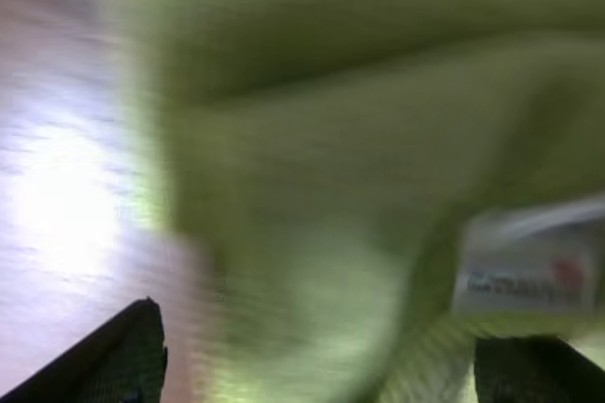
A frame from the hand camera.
How far sideways must you move the gripper to be aligned with the cloth located at x=402, y=78?
18 millimeters to the right
Need the vertical delta between the gripper's pointing axis and the cloth located at x=402, y=78 in gripper coordinates.
42 millimeters up
Checking: how far is the cloth located at x=402, y=78 from my camera right now?
~101 millimeters
